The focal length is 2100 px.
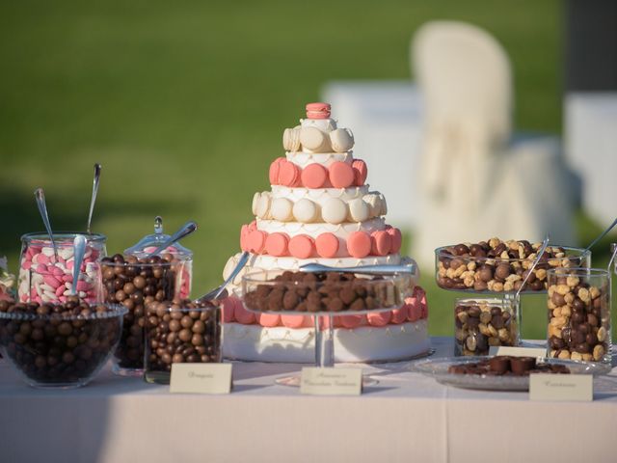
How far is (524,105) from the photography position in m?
32.0

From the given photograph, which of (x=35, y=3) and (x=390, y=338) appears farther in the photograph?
(x=35, y=3)

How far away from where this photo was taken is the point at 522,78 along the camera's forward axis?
3527 cm

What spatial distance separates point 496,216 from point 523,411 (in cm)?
945

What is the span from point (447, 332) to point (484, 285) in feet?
24.8

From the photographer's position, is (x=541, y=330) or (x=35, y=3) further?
(x=35, y=3)

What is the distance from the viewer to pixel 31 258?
509cm

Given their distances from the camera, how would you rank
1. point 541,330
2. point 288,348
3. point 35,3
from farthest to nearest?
point 35,3 → point 541,330 → point 288,348

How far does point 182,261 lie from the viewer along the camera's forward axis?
478 cm

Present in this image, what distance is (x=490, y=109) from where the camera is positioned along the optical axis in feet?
44.5

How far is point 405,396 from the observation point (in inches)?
169

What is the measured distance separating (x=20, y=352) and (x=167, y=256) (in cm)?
58

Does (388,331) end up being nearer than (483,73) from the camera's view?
Yes

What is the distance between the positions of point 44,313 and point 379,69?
31.8 m

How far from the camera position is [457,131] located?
13755 mm

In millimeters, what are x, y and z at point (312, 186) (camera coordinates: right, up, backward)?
(10, 107, -4984)

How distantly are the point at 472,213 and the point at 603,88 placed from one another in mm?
10214

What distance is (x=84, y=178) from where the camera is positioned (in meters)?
23.6

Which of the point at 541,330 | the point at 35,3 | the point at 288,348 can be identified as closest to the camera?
the point at 288,348

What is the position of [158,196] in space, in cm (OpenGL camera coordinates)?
(-158, 37, -2204)

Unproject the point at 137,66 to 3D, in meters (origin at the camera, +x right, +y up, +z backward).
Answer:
(-3.03, 2.93, -37.15)

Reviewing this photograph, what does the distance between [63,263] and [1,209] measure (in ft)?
52.5

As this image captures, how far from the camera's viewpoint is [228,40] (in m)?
40.9
